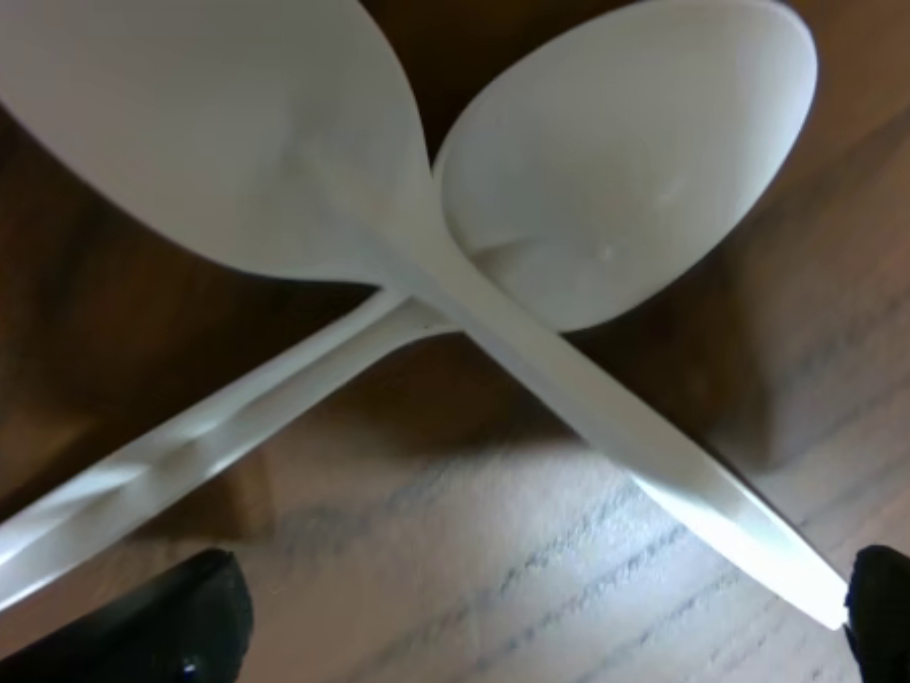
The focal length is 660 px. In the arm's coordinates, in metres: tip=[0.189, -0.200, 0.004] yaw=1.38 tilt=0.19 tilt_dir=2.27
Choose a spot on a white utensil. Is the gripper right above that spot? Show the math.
White utensil: pixel (736, 503)
Where the gripper would land: (521, 536)
Error right in the picture ≈ 0.038 m
Error up in the picture ≈ 0.004 m
Picture right, in the arm's axes = (cos(yaw), sin(yaw)) = (cos(1.38), sin(1.38)) = (0.190, 0.982)
Picture up, in the arm's axes = (-sin(yaw), cos(yaw)) = (-0.982, 0.190)
Move = error right × picture right + error up × picture up = 0.038 × (0.190, 0.982) + 0.004 × (-0.982, 0.190) = (0.003, 0.038) m
New position = tip + move = (0.189, -0.200) + (0.003, 0.038) = (0.192, -0.162) m
Distance to move = √(0.003² + 0.038²) = 0.038 m
Lined up (within 0.02 m)? 0.038 ≥ 0.02, so no
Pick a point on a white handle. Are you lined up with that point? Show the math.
White handle: pixel (132, 485)
Where the gripper would land: (521, 536)
Error right in the picture ≈ -0.061 m
Error up in the picture ≈ 0.012 m
Picture right, in the arm's axes = (cos(yaw), sin(yaw)) = (cos(1.38), sin(1.38)) = (0.190, 0.982)
Picture up, in the arm's axes = (-sin(yaw), cos(yaw)) = (-0.982, 0.190)
Move = error right × picture right + error up × picture up = -0.061 × (0.190, 0.982) + 0.012 × (-0.982, 0.190) = (-0.023, -0.058) m
New position = tip + move = (0.189, -0.200) + (-0.023, -0.058) = (0.166, -0.258) m
Distance to move = √((-0.023)² + (-0.058)²) = 0.062 m
Lined up (within 0.02 m)? 0.062 ≥ 0.02, so no
